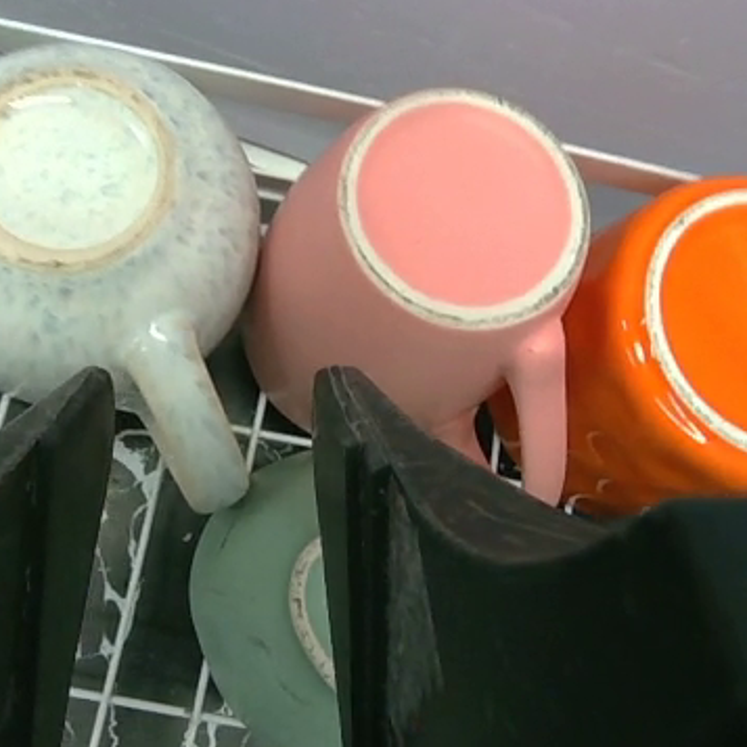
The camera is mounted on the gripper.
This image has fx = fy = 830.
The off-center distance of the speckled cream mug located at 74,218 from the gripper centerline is 33 millimetres left.
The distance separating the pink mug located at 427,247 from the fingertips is 58 millimetres.
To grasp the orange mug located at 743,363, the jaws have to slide right.
